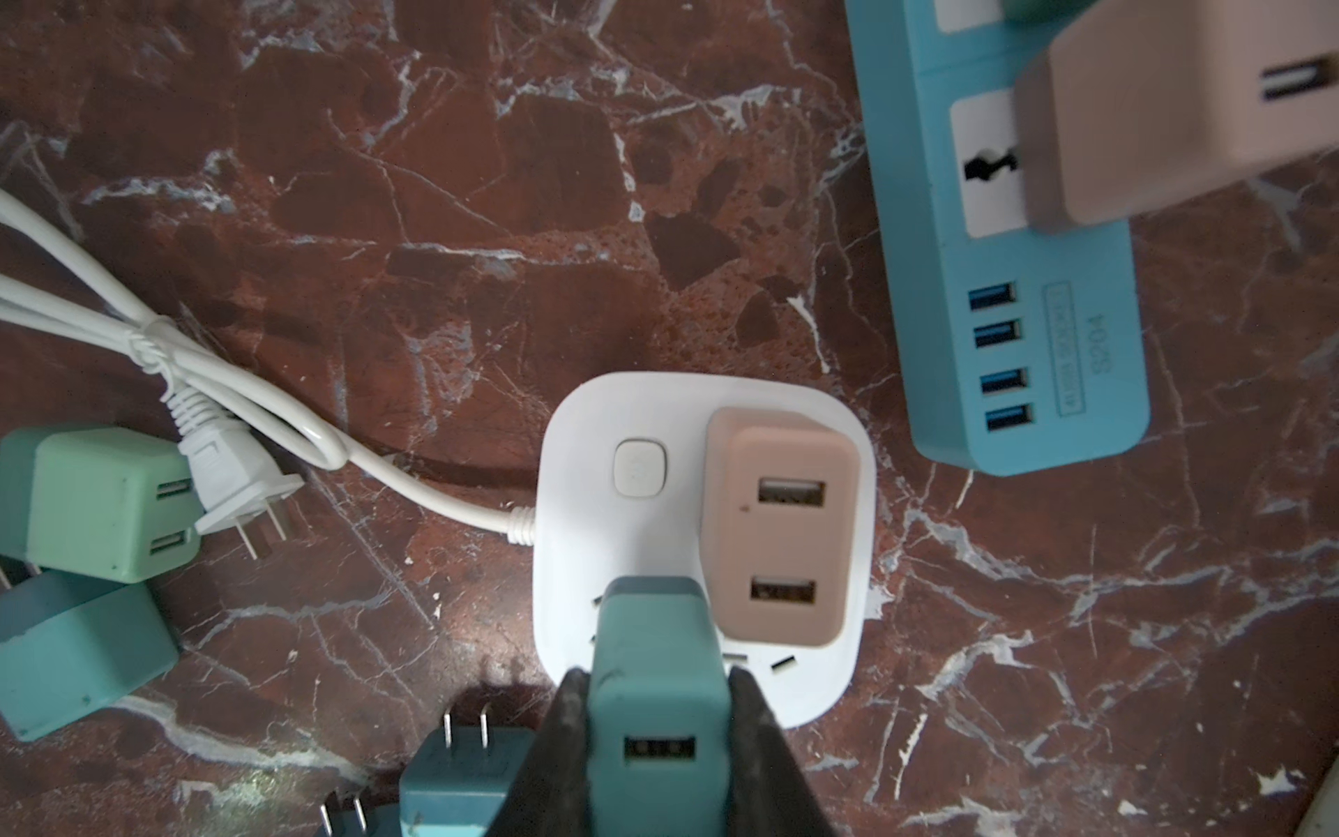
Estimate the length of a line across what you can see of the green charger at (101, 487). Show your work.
True size ≈ 4.7 cm
Edges: (101, 425), (101, 578)
Size in the image = 578 - 425 = 153 px
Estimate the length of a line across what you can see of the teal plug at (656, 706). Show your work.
True size ≈ 2.3 cm
Edges: (587, 706), (731, 706)
Size in the image = 731 - 587 = 144 px
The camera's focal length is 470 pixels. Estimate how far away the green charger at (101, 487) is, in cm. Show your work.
Distance = focal length · true size / size in the image = 470 · 4.7 / 153 = 14.4 cm
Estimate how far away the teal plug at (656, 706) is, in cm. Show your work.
Distance = focal length · true size / size in the image = 470 · 2.3 / 144 = 7.5 cm
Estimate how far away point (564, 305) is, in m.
0.163
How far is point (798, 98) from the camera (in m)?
0.154
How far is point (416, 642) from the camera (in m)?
0.176
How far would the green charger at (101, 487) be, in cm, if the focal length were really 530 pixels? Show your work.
Distance = focal length · true size / size in the image = 530 · 4.7 / 153 = 16.3 cm
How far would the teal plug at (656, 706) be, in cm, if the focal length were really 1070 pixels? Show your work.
Distance = focal length · true size / size in the image = 1070 · 2.3 / 144 = 17.1 cm
